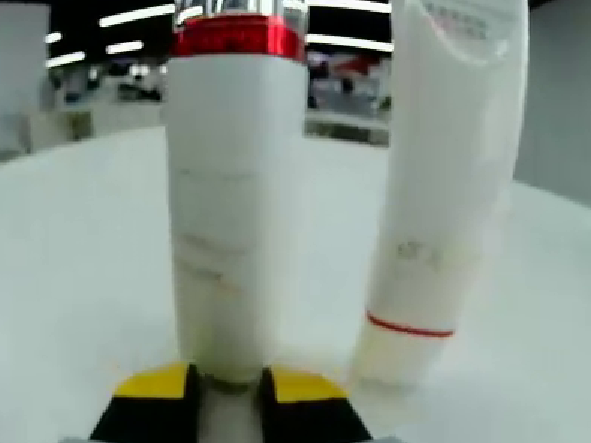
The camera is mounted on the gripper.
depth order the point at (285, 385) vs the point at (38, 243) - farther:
point at (38, 243)
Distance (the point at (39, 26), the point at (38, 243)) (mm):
4861
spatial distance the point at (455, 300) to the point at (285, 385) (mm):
66
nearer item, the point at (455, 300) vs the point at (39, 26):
point at (455, 300)
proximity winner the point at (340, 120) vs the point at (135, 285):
point at (135, 285)
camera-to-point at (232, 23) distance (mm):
68
